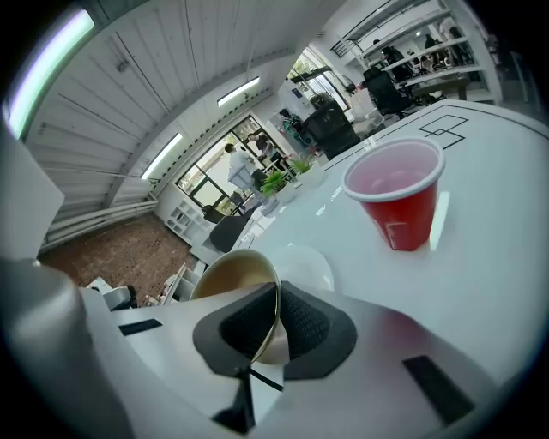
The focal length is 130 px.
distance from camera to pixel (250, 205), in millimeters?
3722 mm

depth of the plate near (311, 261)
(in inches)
5.9 in

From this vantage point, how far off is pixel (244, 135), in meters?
3.966 m

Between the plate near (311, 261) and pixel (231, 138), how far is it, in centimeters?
491.0 cm

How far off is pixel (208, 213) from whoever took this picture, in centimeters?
214.8 cm

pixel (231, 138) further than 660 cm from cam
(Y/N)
N

